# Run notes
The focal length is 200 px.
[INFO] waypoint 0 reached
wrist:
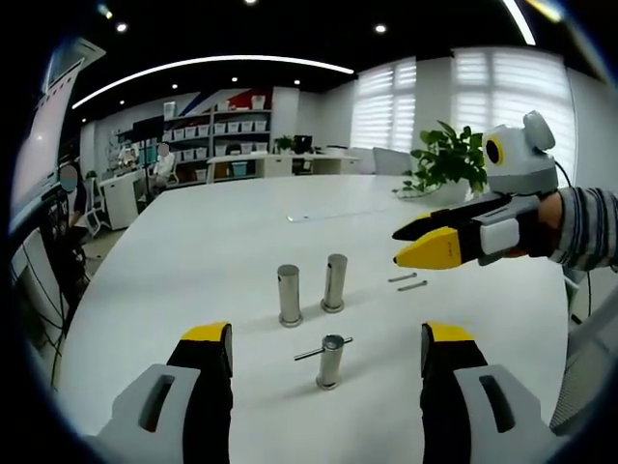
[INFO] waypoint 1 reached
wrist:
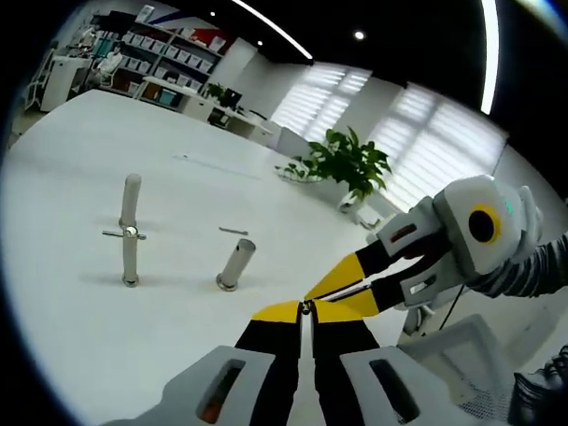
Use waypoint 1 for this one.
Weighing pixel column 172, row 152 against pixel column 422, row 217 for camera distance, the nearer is pixel column 422, row 217.
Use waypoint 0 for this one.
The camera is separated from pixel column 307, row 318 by 20.7 cm.
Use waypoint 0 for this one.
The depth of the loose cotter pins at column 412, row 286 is 26.3 cm.
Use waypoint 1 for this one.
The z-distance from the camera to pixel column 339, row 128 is 292.1 cm.
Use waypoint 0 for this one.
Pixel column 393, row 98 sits 282.4 cm from the camera.
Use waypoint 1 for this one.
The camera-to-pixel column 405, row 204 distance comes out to 214.3 cm.
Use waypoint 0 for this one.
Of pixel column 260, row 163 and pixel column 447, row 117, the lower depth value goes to pixel column 447, row 117.
